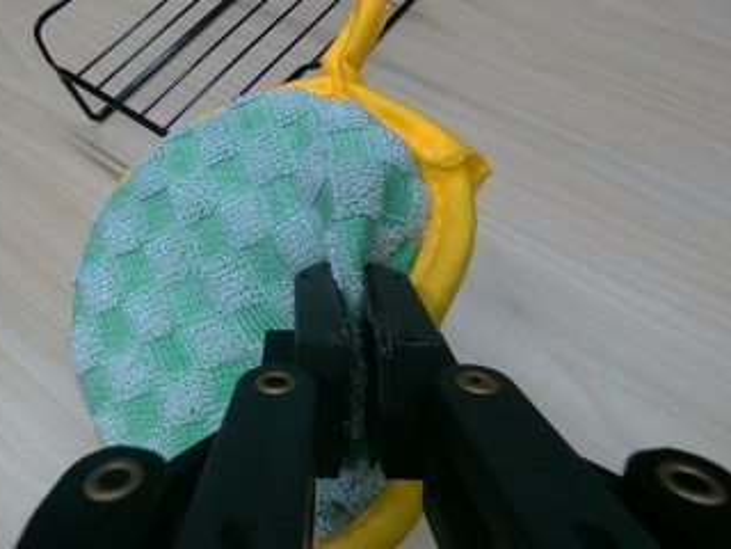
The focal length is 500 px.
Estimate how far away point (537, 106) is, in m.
0.279
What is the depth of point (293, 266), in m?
0.116
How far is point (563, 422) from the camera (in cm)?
20.9
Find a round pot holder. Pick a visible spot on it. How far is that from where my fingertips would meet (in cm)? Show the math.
Where the fingertips would meet: pixel (342, 303), depth ≈ 11.2 cm
Round pot holder: pixel (311, 177), depth ≈ 11.9 cm
Forward = object depth − fingertip depth = 11.9 − 11.2 = 0.7 cm
Right of the fingertips ≈ -0.7 cm
Down from the fingertips ≈ -3.0 cm
Distance = √(forward² + right² + down²) = √(0.7² + (-0.7)² + (-3.0)²) = 3.2 cm
